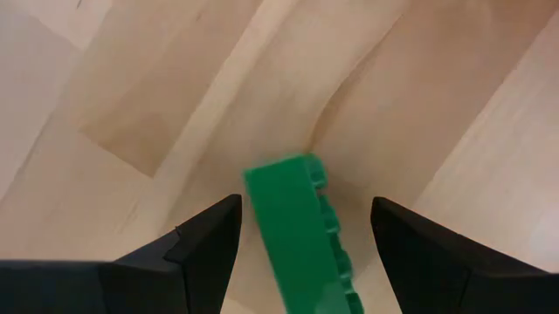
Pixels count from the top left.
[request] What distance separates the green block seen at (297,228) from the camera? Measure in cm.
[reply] 10.7 cm
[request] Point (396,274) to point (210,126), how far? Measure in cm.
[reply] 8.8 cm
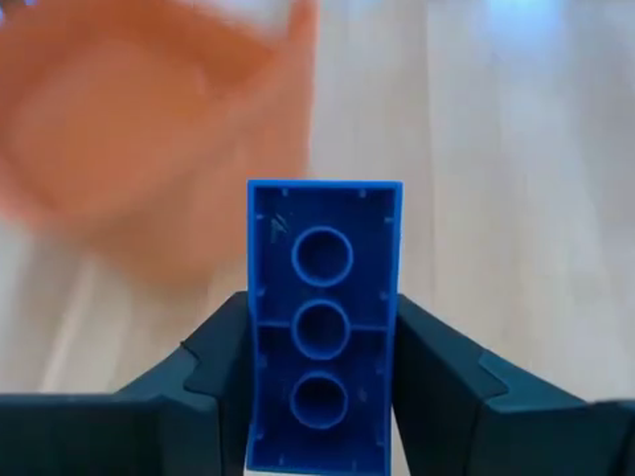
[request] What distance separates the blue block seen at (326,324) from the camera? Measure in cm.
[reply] 9.2 cm
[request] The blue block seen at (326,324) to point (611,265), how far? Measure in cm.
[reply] 27.4 cm
